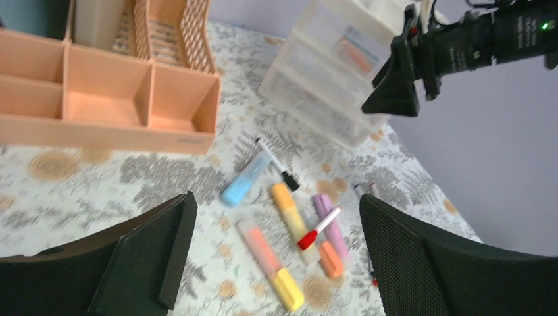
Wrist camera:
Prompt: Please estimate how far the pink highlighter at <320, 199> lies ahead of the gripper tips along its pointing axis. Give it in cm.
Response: Approximately 15.4 centimetres

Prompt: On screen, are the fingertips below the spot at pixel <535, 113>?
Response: Yes

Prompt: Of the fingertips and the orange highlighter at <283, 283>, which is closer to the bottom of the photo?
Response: The orange highlighter at <283, 283>

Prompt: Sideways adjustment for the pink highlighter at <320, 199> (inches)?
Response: Right by 2.5 inches

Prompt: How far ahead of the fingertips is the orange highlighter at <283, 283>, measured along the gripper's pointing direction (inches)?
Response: Approximately 0.7 inches

